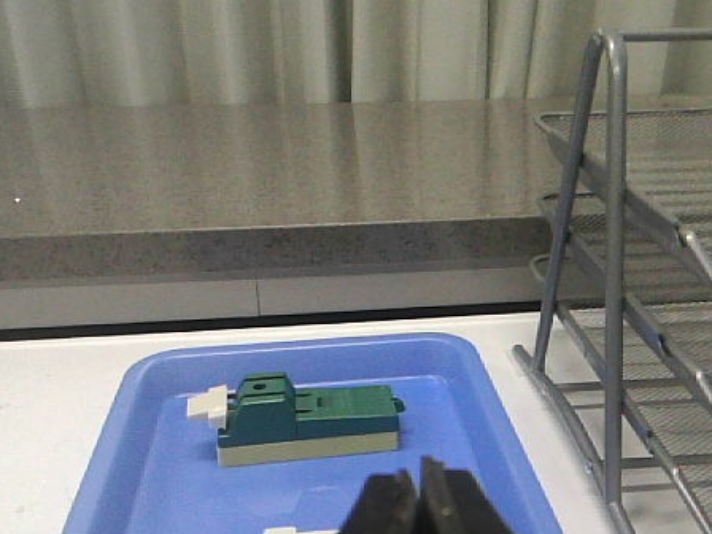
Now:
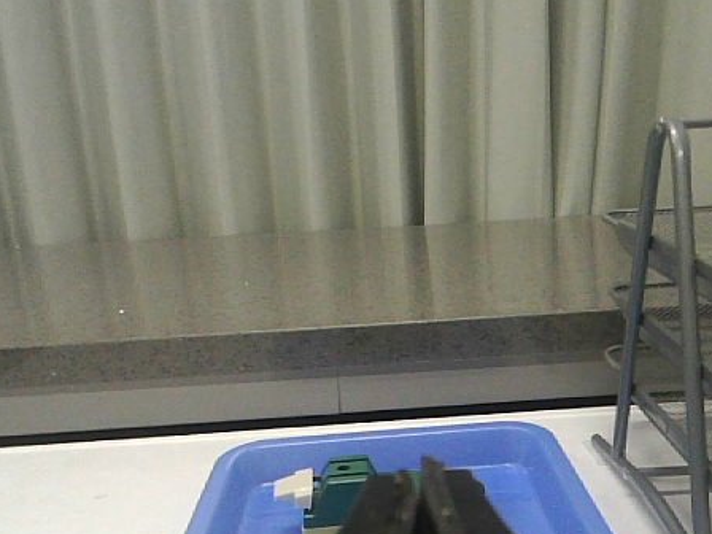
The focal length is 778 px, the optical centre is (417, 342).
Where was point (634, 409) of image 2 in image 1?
[555, 324]
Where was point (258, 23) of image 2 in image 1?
out of view
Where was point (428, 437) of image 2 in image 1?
[349, 349]
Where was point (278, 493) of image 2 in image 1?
[192, 412]
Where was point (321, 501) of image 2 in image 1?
[237, 421]
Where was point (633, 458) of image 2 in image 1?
[551, 371]
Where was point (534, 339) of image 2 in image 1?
[460, 244]
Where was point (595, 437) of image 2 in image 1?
[516, 348]
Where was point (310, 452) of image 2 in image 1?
[224, 364]
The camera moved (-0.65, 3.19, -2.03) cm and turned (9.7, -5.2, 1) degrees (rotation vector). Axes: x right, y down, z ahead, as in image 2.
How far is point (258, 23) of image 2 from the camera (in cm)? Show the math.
In image 1: out of view, so can't triangulate
Depth ≈ 119.9 cm
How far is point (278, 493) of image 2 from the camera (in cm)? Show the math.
In image 1: (192, 412)
Lens distortion: small
Without the rotation = (192, 412) rotated by (-9.7, 5.2, -1) degrees = (264, 549)
Disparity in y = 549 − 493 = 56 px
Pixels from centre = 549 − 342 = 207 px
Depth = (focal length × move down − pixels from centre × move ahead) ÷ disparity = (778 × 3.19 − 207 × (-2.03)) ÷ 56 = (2481.82 − (-420.21)) ÷ 56 = 2902.03 ÷ 56 = 51.8 cm
